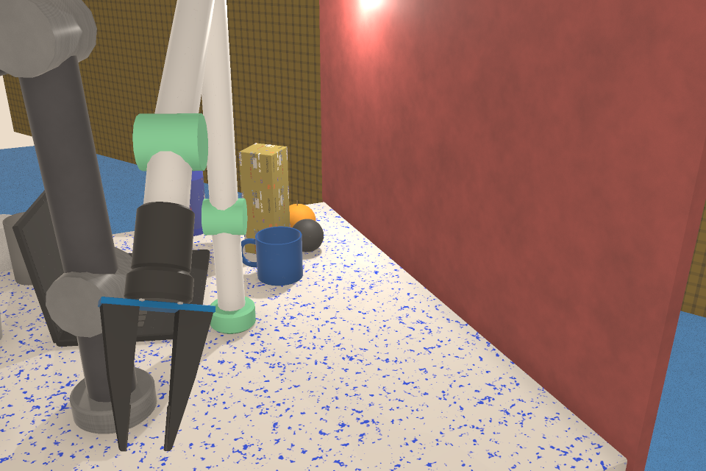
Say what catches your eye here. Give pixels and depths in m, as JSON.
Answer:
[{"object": "ball", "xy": [309, 234], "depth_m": 1.304}]

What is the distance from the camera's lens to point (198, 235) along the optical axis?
4.660 ft

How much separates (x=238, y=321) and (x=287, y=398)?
7.41 inches

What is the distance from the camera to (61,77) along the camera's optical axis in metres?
0.693

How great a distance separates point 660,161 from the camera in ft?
2.259

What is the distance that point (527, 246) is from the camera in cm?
91.3

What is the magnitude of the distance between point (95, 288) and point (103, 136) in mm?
4581

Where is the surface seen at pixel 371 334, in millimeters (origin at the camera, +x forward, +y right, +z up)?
(1059, 30, -157)

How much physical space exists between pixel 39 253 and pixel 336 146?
686 mm

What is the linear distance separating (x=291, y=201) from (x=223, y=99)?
3150 millimetres

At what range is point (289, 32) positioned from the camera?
3.675m

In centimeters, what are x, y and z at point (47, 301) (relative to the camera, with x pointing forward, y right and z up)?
(77.7, -35.5, -7.7)

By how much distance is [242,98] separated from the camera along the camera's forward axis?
4.042m

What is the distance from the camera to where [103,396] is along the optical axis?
33.06 inches

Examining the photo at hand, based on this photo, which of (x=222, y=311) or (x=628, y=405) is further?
(x=222, y=311)

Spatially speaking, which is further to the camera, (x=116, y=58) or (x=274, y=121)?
(x=116, y=58)

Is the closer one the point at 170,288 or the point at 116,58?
the point at 170,288

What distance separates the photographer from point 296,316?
3.644 feet
